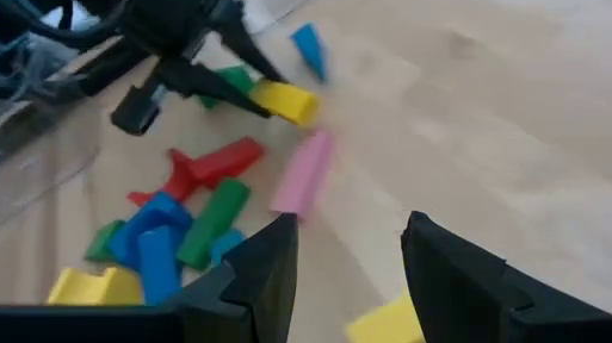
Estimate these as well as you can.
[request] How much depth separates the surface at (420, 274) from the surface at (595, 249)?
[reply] about 0.103 m
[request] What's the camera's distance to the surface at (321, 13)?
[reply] about 0.439 m
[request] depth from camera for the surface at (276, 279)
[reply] about 0.072 m
